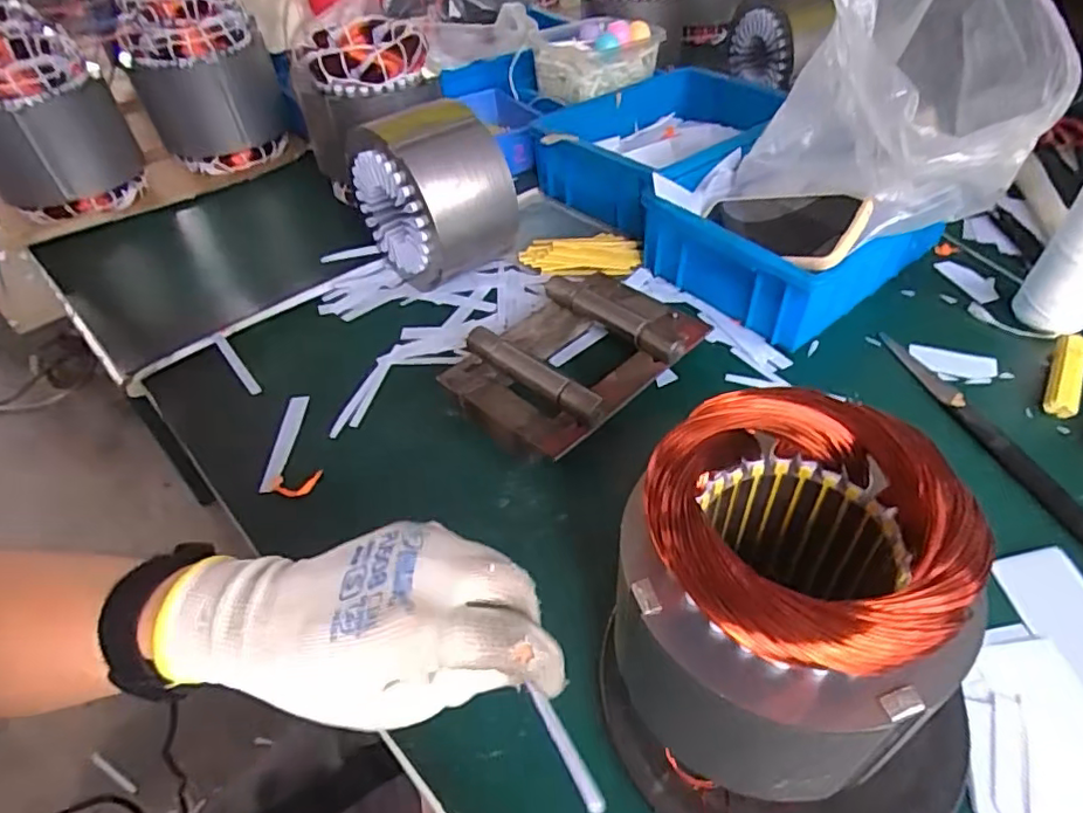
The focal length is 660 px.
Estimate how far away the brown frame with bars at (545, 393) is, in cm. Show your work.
Endpoints: (485, 431), (644, 294)
Actual size ≈ 17.4 cm
Apparent size = √((644 - 485)² + (431 - 294)²) = 210 px
Distance = focal length × actual size / apparent size = 660 × 17.4 / 210 = 54.7 cm
